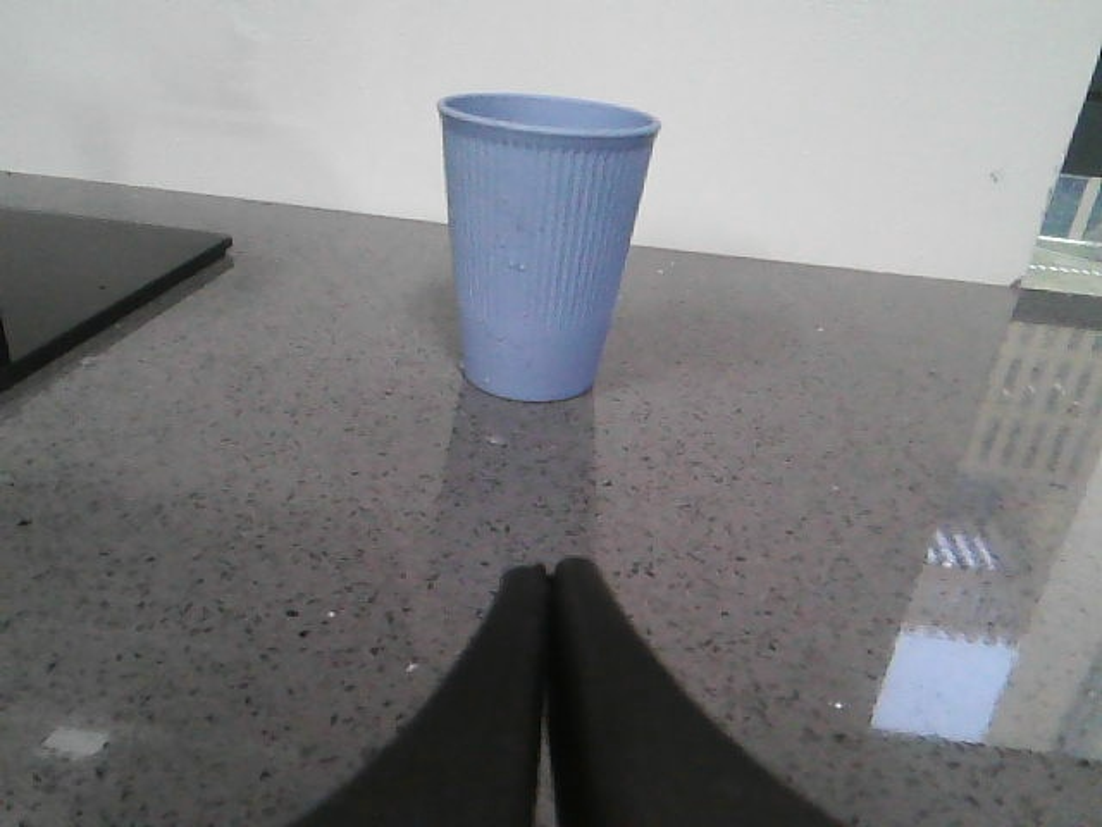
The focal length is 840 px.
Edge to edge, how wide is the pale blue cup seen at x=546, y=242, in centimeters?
6.6 cm

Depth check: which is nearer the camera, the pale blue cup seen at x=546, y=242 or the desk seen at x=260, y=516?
the desk

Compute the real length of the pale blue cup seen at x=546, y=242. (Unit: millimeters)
126 mm

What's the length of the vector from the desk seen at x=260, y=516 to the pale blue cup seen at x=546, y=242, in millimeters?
130 mm

